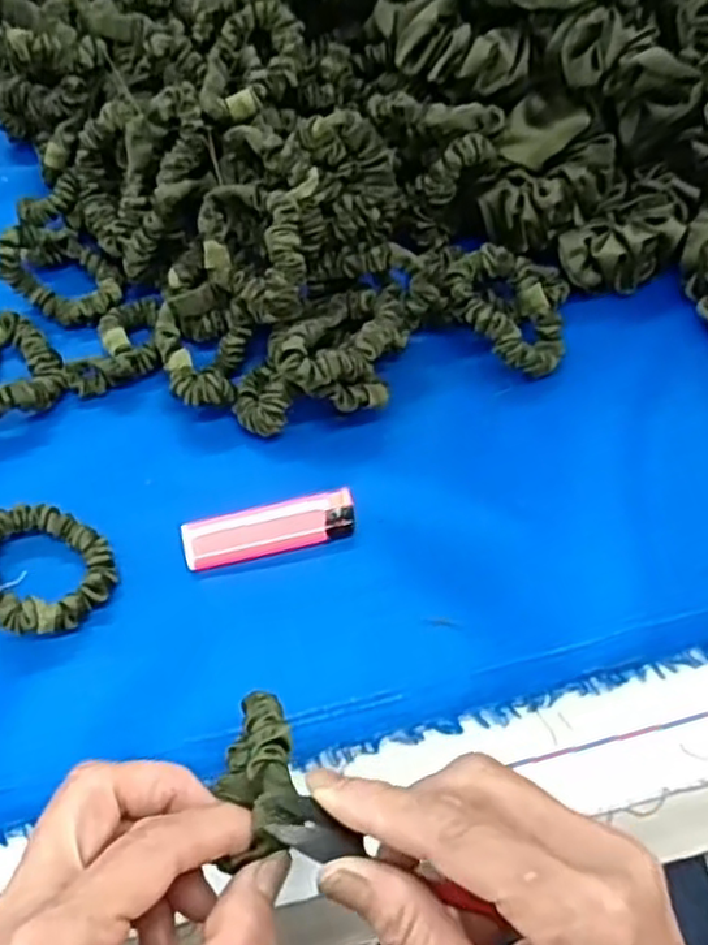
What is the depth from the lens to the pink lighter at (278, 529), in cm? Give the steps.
Edges: (182, 549), (354, 509)
Actual span parallel to the image plane: about 8.2 cm
Span in pixels = sqrt((354 - 182)^2 + (549 - 509)^2) = 177 px
Focal length: about 870 px
Depth = focal length * actual span / span in pixels = 870 * 8.2 / 177 = 40.3 cm
